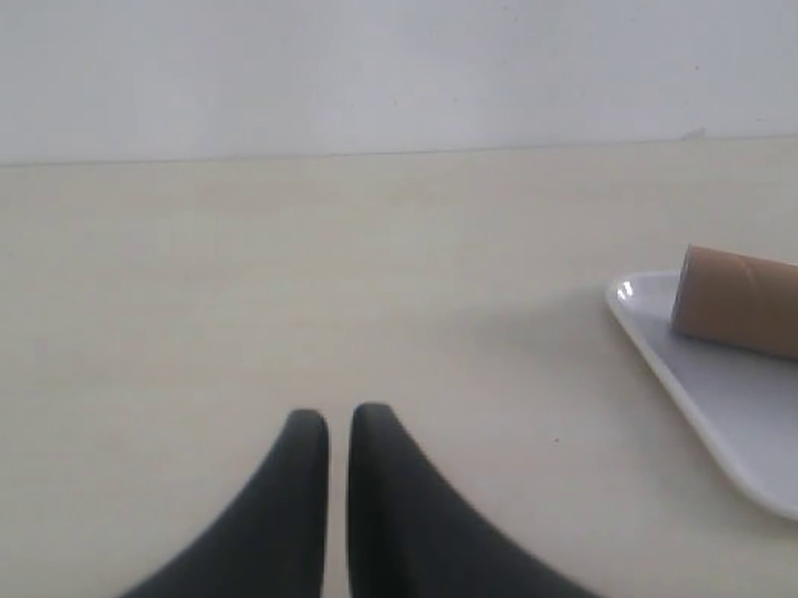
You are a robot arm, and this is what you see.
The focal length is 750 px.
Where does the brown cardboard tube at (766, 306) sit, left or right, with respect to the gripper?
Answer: right
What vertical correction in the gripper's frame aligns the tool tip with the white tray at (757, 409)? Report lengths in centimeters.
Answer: down 11.7 cm
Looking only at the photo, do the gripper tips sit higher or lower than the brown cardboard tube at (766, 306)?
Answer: lower
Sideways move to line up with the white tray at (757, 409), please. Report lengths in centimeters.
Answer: right 21.1 cm
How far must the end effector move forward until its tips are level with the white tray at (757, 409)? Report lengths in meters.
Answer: 0.239 m
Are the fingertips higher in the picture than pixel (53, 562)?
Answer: yes
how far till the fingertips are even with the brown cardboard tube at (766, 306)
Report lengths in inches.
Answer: 10.6 in
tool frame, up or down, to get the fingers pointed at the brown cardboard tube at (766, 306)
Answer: down
